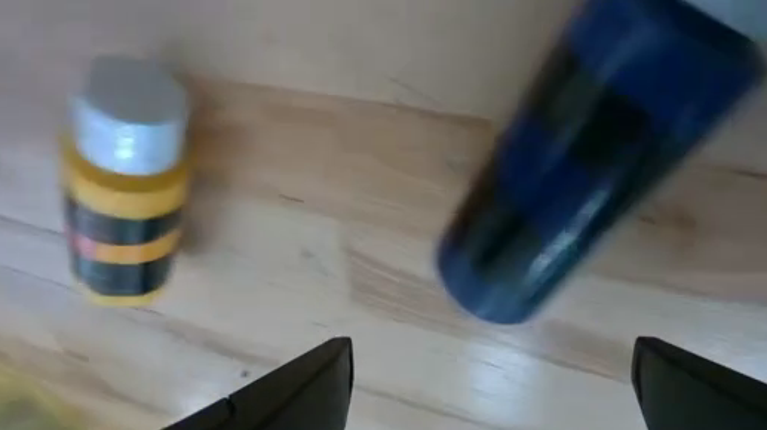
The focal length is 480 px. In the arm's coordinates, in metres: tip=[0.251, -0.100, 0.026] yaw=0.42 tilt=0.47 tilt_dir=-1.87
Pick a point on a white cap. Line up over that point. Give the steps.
White cap: pixel (131, 103)
Where the gripper would land: (510, 311)
Offset right in the picture ≈ -0.112 m
Offset up in the picture ≈ 0.037 m
Picture right, in the arm's axes = (cos(yaw), sin(yaw)) = (cos(0.42), sin(0.42)) = (0.913, 0.408)
Picture up, in the arm's axes = (-sin(yaw), cos(yaw)) = (-0.408, 0.913)
Move = offset right * picture right + offset up * picture up = -0.112 * (0.913, 0.408) + 0.037 * (-0.408, 0.913) = (-0.117, -0.012) m
New position = tip + move = (0.251, -0.100) + (-0.117, -0.012) = (0.134, -0.112) m
Length of the move = sqrt((-0.117)^2 + (-0.012)^2) = 0.118 m
Lined up before moving (within 0.02 m)? 0.118 >= 0.02, so no
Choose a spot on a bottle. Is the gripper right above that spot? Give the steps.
Bottle: pixel (656, 64)
Where the gripper would land: (510, 311)
Offset right in the picture ≈ 0.019 m
Offset up in the picture ≈ 0.060 m
Picture right, in the arm's axes = (cos(yaw), sin(yaw)) = (cos(0.42), sin(0.42)) = (0.913, 0.408)
Picture up, in the arm's axes = (-sin(yaw), cos(yaw)) = (-0.408, 0.913)
Move = offset right * picture right + offset up * picture up = 0.019 * (0.913, 0.408) + 0.060 * (-0.408, 0.913) = (-0.007, 0.063) m
New position = tip + move = (0.251, -0.100) + (-0.007, 0.063) = (0.244, -0.037) m
Length of the move = sqrt((-0.007)^2 + 0.063^2) = 0.063 m
Lined up (within 0.02 m)? 0.063 >= 0.02, so no
